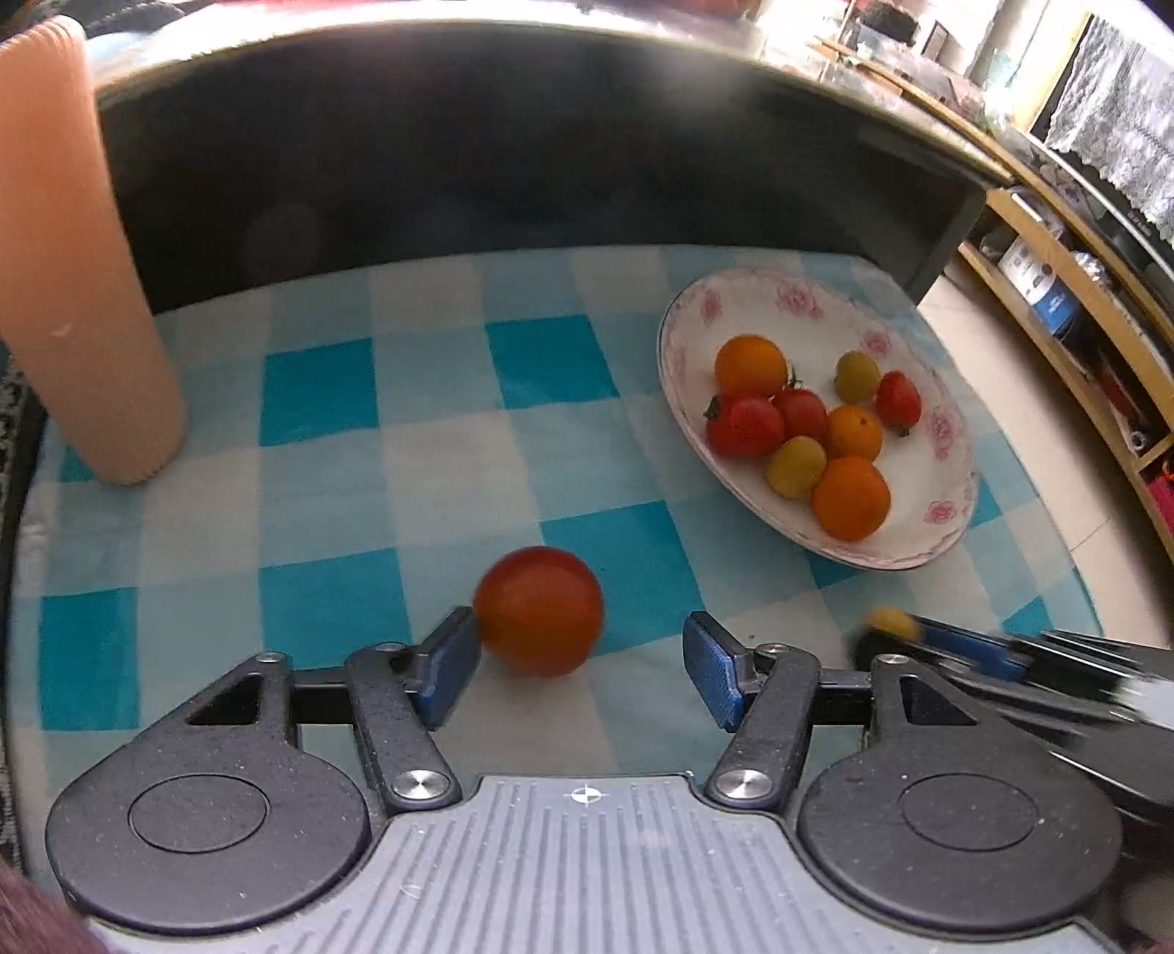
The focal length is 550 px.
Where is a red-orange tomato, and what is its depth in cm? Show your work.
Pixel: (540, 601)
Edge pixels: (489, 570), (591, 648)
Apparent size = sqrt((591 - 489)^2 + (648 - 570)^2) = 128 px
Actual size: about 4.1 cm
Distance = focal length * actual size / apparent size = 550 * 4.1 / 128 = 17.6 cm
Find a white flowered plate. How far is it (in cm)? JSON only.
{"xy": [927, 468], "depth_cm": 25.7}
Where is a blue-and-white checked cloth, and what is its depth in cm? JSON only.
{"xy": [393, 428], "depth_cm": 22.7}
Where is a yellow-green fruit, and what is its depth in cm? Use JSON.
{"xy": [797, 465], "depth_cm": 22.4}
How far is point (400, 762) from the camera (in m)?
0.067
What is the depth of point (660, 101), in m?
0.222
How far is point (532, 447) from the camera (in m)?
0.237
